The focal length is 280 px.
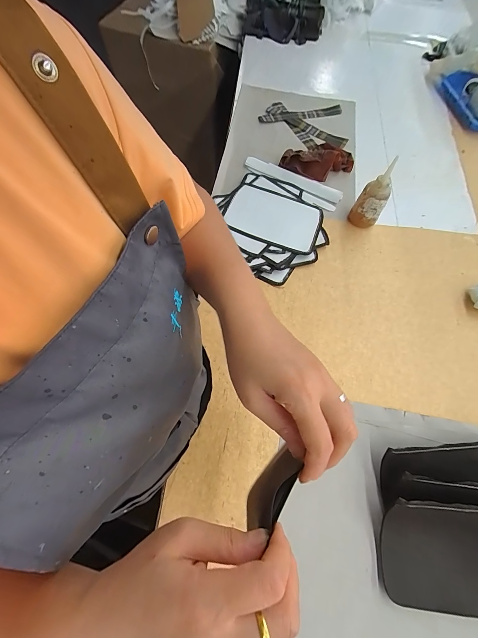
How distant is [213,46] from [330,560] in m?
1.473

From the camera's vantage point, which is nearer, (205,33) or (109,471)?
(109,471)

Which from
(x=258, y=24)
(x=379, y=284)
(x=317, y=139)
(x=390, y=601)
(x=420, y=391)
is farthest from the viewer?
(x=258, y=24)

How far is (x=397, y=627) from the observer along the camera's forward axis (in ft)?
1.290

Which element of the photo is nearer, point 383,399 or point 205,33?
point 383,399

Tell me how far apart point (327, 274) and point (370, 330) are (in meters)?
0.150

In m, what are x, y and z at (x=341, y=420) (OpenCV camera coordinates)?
(0.069, 0.068, 0.189)

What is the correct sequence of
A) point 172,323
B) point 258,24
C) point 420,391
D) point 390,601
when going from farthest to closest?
point 258,24
point 420,391
point 390,601
point 172,323

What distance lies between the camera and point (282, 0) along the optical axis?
0.960 metres

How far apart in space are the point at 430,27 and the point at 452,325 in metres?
1.316

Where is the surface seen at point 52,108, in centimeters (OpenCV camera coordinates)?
(-9.4, -10.6, 14.2)

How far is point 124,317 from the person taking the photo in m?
0.185

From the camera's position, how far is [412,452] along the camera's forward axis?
0.450 meters

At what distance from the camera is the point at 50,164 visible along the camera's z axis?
148 mm

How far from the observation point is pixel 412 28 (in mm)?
1092

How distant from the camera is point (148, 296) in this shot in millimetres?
204

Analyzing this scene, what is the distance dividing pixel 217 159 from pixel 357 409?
1.209 meters

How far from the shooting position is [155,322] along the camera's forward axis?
21.1cm

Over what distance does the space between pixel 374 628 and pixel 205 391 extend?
0.403 m

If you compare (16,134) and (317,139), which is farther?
(317,139)

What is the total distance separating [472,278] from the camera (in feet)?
2.051

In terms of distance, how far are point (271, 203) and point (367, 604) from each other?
74.5 cm

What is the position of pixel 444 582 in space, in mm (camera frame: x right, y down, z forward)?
(295, 377, 404)
